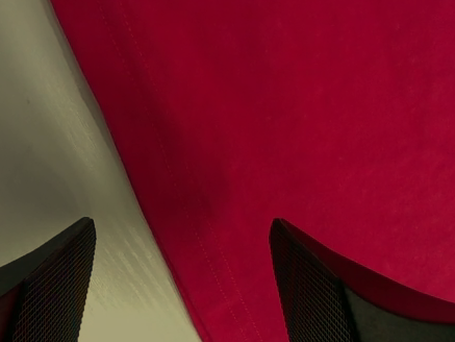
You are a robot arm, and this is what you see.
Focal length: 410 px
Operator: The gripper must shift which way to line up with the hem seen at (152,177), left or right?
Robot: left
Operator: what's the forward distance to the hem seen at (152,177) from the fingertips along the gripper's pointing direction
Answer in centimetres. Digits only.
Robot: 2.1
